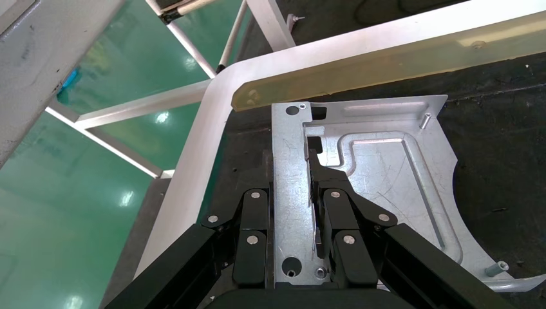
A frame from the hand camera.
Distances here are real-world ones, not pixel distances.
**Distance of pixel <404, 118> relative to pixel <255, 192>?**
13.5cm

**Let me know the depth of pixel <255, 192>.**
12.3cm

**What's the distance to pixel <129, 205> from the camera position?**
92.8cm

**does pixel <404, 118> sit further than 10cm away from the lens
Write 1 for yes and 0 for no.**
1

